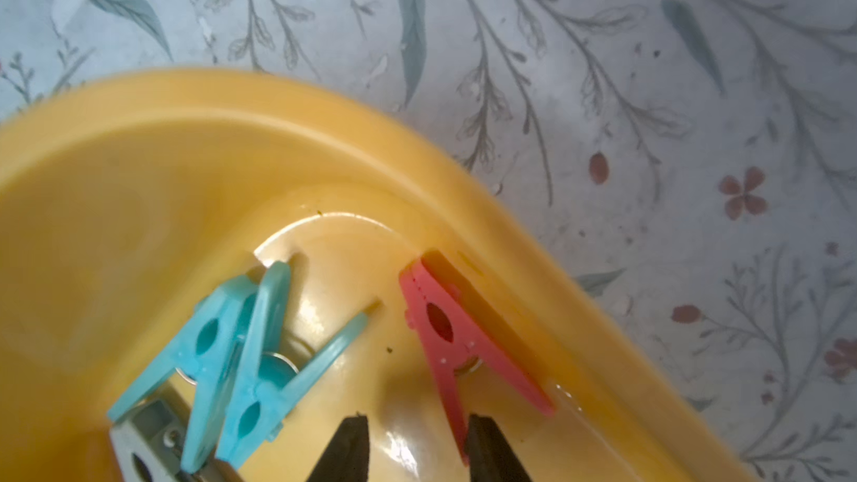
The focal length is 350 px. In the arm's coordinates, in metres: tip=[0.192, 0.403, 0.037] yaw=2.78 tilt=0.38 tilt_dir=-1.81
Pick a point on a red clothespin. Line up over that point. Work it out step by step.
Red clothespin: at (453, 346)
Spot straight below the gripper: (420, 409)
Offset right in the image ~ 0.008 m
Offset up in the image ~ 0.023 m
Image right, in the arm's axes = (cos(yaw), sin(yaw)) = (cos(2.78), sin(2.78)) = (-0.935, 0.354)
Image up, in the arm's axes = (-sin(yaw), cos(yaw)) = (-0.354, -0.935)
Move = offset right * image right + offset up * image up = 0.008 * (-0.935, 0.354) + 0.023 * (-0.354, -0.935) = (-0.016, -0.019) m
New position = tip + move = (0.192, 0.403) + (-0.016, -0.019) = (0.176, 0.384) m
Distance to move = sqrt((-0.016)**2 + (-0.019)**2) = 0.025 m
Lined up already (within 0.02 m)? 0.025 >= 0.02, so no
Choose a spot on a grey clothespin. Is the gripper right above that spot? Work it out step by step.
Grey clothespin: at (173, 480)
Spot straight below the gripper: (420, 409)
Offset right in the image ~ -0.073 m
Offset up in the image ~ -0.017 m
Image right, in the arm's axes = (cos(yaw), sin(yaw)) = (cos(2.78), sin(2.78)) = (-0.935, 0.354)
Image up, in the arm's axes = (-sin(yaw), cos(yaw)) = (-0.354, -0.935)
Move = offset right * image right + offset up * image up = -0.073 * (-0.935, 0.354) + (-0.017) * (-0.354, -0.935) = (0.074, -0.010) m
New position = tip + move = (0.192, 0.403) + (0.074, -0.010) = (0.266, 0.393) m
Distance to move = sqrt(0.074**2 + (-0.010)**2) = 0.075 m
Lined up (within 0.02 m)? 0.075 >= 0.02, so no
